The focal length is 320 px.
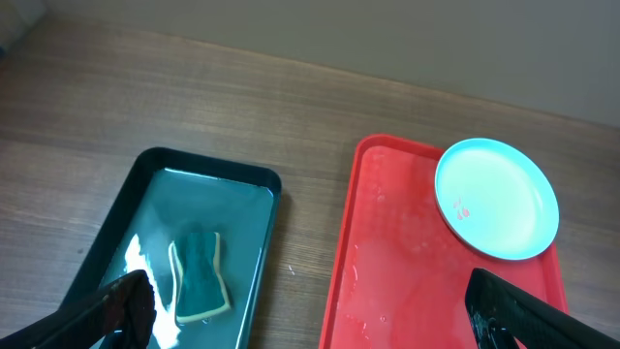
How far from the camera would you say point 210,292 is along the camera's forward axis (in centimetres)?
33.4

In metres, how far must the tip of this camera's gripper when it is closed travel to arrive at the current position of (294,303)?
0.296

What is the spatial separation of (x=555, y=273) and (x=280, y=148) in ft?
1.354

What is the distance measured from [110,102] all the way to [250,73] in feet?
0.729

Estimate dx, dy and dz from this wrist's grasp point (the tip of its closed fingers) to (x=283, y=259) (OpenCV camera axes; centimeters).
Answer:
(-3.3, 7.1, 29.6)

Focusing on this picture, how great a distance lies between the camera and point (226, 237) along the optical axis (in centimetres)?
39.3

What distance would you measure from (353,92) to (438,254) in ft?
0.983

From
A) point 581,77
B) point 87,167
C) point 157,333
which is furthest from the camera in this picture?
point 581,77

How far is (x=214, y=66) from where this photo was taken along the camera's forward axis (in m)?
0.542

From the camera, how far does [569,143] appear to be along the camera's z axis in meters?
0.559

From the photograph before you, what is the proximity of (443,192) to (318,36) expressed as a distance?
325mm

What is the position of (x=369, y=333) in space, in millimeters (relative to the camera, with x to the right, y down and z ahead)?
(68, 181, 359)

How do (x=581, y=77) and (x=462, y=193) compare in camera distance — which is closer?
(x=462, y=193)

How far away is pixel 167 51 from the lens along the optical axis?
1.786 feet

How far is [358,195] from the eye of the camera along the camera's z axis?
44.8cm

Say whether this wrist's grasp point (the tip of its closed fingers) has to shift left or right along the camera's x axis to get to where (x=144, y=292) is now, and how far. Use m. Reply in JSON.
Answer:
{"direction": "left", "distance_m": 0.048}

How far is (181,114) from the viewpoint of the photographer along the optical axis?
482mm

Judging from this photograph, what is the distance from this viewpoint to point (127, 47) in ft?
1.768

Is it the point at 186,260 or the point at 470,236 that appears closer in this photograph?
the point at 186,260

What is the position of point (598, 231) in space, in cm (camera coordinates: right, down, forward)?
(43.8, 8.5, 47.3)

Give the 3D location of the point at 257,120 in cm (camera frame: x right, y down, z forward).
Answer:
(-8.4, -8.6, 49.4)

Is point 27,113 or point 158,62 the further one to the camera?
point 158,62

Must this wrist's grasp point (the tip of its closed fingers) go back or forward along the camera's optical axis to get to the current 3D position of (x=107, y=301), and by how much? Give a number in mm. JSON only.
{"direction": "back", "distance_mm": 20}

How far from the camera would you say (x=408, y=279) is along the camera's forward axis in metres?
0.395

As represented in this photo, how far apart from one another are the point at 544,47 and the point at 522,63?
3.6 centimetres

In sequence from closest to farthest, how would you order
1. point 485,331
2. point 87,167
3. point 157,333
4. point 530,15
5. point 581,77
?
point 485,331 < point 157,333 < point 87,167 < point 530,15 < point 581,77

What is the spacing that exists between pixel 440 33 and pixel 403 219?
0.301m
